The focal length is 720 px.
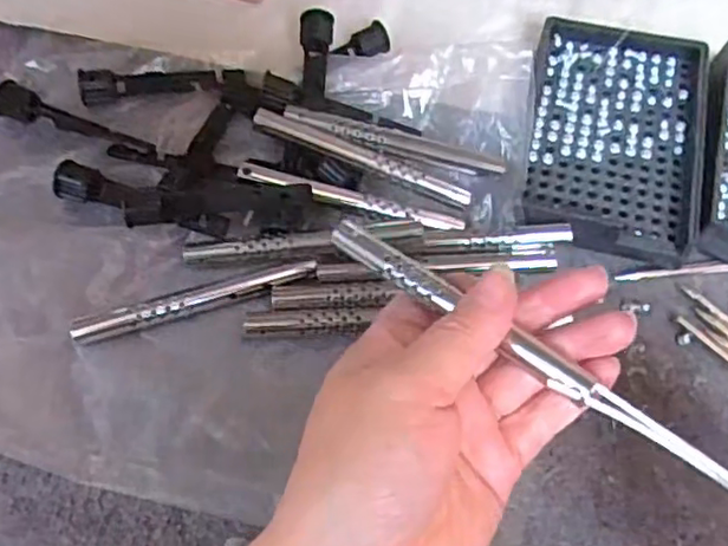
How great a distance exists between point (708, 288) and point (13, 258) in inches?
12.59

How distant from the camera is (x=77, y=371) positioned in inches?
11.90

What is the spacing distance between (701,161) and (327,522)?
263 mm

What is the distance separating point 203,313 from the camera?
1.057 ft

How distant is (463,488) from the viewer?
8.98 inches

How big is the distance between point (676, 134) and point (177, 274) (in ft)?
0.858

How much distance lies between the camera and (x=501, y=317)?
232mm

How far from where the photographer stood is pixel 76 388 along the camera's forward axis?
30.0 cm

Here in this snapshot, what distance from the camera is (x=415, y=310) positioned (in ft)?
0.853

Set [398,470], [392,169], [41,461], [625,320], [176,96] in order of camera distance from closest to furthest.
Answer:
[398,470] < [625,320] < [41,461] < [392,169] < [176,96]

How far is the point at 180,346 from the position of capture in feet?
1.032

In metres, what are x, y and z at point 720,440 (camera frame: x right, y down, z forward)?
(0.153, 0.072, 0.309)

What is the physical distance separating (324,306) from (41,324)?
120 millimetres

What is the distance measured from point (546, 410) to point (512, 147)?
0.493 ft

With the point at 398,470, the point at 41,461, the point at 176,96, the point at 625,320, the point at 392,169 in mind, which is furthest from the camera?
the point at 176,96

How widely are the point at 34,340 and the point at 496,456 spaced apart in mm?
197

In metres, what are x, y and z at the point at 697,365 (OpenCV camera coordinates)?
(0.152, 0.042, 0.327)

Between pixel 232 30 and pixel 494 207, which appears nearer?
pixel 494 207

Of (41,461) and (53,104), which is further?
(53,104)

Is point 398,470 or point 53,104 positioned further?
point 53,104

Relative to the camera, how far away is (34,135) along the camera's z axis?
0.362m

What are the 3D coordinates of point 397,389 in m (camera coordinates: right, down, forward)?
(0.010, 0.033, 0.205)

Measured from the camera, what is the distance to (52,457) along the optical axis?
28.9cm
